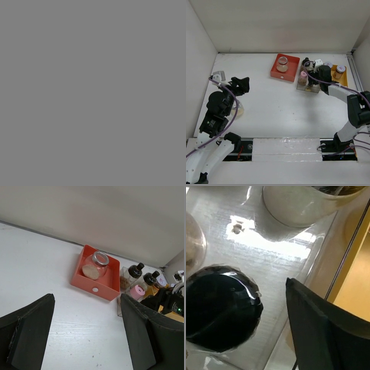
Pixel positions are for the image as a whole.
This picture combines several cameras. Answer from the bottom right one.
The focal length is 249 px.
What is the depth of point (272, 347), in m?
0.219
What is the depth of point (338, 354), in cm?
6.9
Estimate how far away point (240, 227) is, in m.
0.229
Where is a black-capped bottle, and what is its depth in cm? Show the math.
Pixel: (218, 307)
Endpoints: (194, 273), (241, 343)
Size in the image = sqrt((241 - 194)^2 + (343 - 273)^2) = 84 px
Physical size ≈ 3.9 cm
Distance = focal length * physical size / size in the image = 249 * 3.9 / 84 = 11.6 cm
